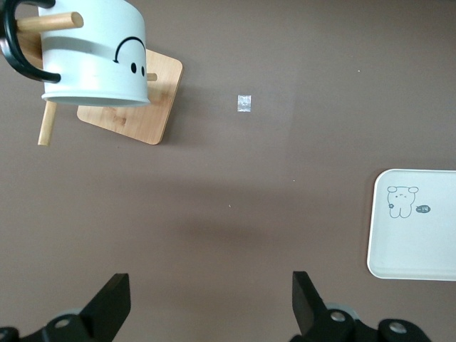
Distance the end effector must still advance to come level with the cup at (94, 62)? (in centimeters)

Approx. 7.4 cm.

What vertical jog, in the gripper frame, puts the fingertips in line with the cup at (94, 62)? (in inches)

Up 5.8 in.

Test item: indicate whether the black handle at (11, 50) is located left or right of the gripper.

Left.

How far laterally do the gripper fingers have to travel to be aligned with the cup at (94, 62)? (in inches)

Left 4.0 in.

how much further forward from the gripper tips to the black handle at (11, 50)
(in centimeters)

Approx. 4.2 cm.

